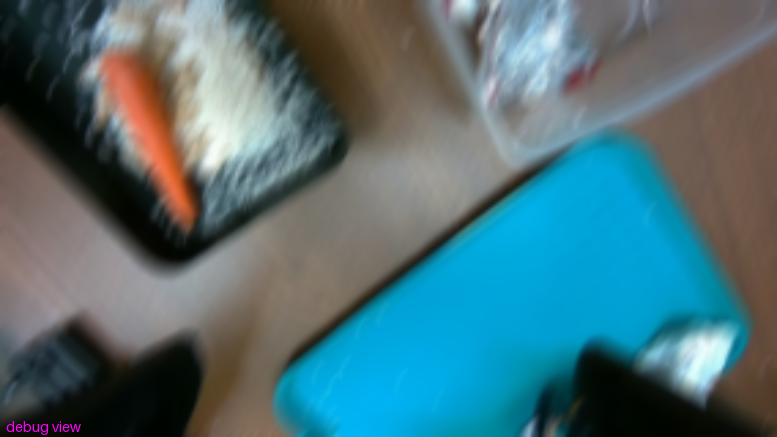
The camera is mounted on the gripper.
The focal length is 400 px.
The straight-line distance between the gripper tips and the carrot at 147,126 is 26.7 centimetres.
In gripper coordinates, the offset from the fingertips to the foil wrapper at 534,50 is 10.4 centimetres to the right, 5.7 centimetres up and 23.6 centimetres forward.
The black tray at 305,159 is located 25.1 centimetres from the end effector's fingertips.
